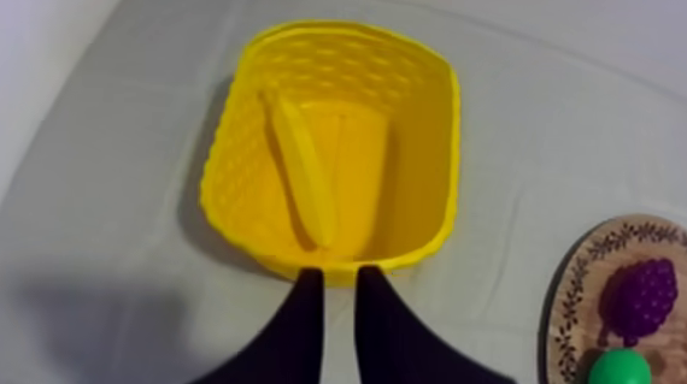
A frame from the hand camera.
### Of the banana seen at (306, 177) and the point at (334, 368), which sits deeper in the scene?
the banana seen at (306, 177)

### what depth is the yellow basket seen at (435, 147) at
Maybe 41 cm.

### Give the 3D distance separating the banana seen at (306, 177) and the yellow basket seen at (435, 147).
Looks like 13 cm.

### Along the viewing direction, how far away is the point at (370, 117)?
Maybe 52 cm.

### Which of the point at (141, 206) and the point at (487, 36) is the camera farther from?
I think the point at (487, 36).

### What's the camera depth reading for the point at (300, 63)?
Depth: 46 cm.

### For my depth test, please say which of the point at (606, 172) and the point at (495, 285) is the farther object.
I'd go with the point at (606, 172).

